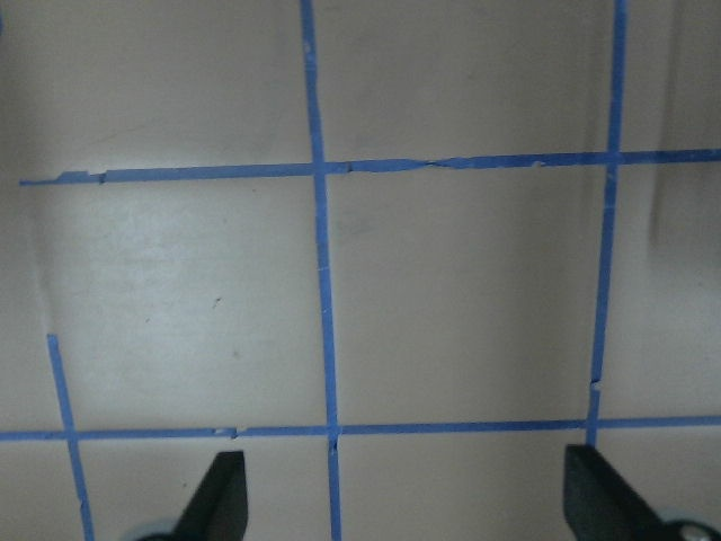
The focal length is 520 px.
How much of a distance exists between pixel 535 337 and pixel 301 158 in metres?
0.253

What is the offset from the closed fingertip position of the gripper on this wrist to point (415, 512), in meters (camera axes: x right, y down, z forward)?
(0.035, 0.177, 0.343)

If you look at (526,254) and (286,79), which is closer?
(286,79)

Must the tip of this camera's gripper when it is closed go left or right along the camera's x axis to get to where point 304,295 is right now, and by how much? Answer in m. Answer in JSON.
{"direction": "left", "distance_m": 0.065}

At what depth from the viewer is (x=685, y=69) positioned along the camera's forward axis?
1.321 feet

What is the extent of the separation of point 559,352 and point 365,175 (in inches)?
9.08

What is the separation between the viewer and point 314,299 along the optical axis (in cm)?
45.0

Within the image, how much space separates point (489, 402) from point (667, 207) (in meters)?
0.224

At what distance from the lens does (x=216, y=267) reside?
44.4 centimetres

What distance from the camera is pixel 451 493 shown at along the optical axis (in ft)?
1.630

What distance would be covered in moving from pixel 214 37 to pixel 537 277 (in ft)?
1.065

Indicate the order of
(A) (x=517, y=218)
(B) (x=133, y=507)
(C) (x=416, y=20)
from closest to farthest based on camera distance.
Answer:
1. (C) (x=416, y=20)
2. (A) (x=517, y=218)
3. (B) (x=133, y=507)

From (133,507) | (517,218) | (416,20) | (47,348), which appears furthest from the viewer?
(133,507)

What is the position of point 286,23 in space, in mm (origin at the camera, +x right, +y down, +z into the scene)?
(-61, -186, 397)

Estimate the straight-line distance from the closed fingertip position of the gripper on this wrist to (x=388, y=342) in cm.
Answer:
30.0

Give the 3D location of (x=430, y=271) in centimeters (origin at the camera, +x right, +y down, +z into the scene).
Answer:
(5.4, 0.4, 44.3)

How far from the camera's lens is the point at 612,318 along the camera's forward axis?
45.3cm

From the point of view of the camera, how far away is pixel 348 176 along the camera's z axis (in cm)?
42.4

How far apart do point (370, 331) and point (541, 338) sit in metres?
0.151

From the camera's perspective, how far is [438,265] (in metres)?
0.442

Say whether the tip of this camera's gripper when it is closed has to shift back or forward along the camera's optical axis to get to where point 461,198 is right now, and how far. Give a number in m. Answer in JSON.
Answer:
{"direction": "forward", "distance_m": 0.269}

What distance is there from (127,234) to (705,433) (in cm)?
54.6

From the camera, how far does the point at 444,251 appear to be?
43.9 centimetres

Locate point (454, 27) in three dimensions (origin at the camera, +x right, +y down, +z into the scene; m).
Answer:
(0.067, -0.183, 0.397)

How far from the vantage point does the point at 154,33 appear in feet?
1.310

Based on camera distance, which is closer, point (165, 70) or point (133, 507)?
point (165, 70)

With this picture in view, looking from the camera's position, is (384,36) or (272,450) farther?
(272,450)
